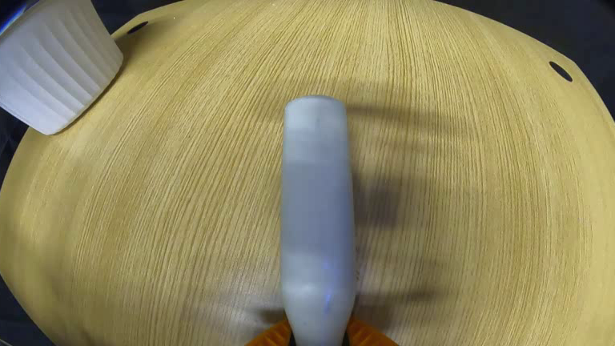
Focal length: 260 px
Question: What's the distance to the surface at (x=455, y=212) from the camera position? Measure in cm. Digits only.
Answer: 15.3

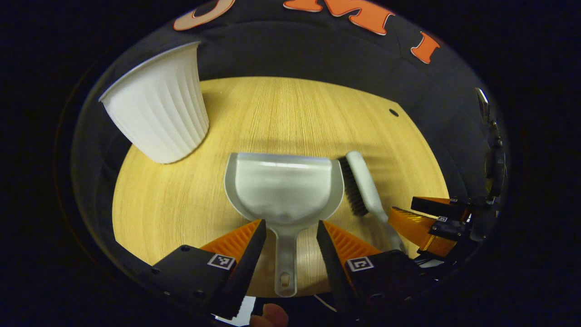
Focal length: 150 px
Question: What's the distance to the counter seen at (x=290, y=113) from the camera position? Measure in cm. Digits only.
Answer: 39.4

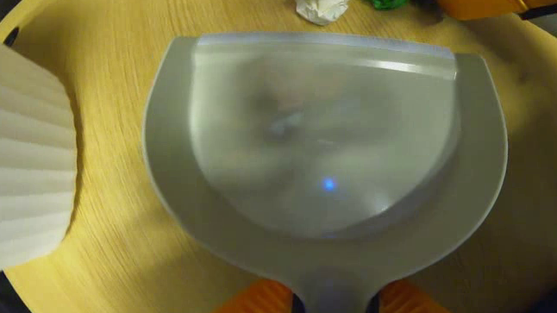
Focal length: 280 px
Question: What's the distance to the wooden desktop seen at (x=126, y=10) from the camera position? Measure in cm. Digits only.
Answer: 18.9

